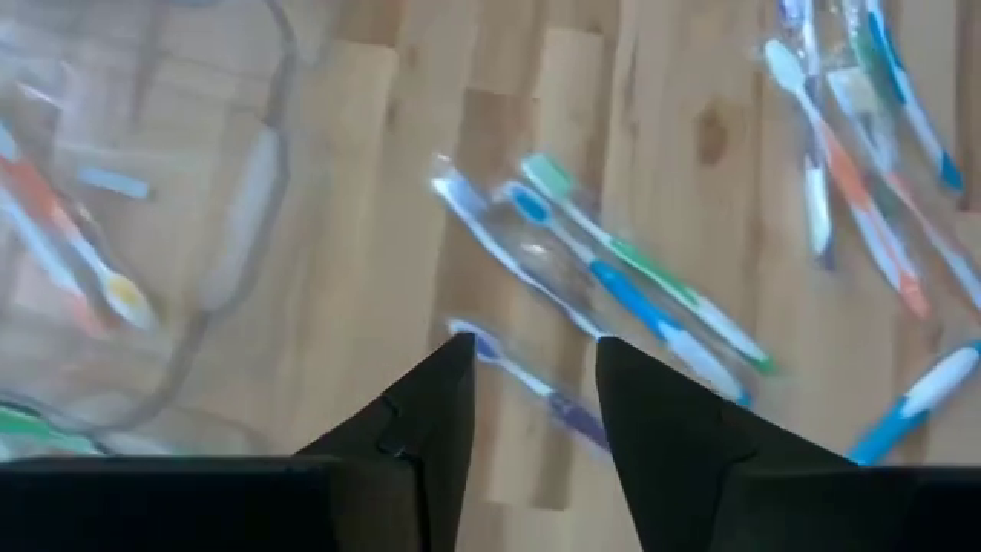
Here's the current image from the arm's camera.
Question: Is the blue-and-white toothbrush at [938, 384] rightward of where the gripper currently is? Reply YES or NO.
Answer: YES

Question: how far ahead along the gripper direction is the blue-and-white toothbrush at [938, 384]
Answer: 15 centimeters

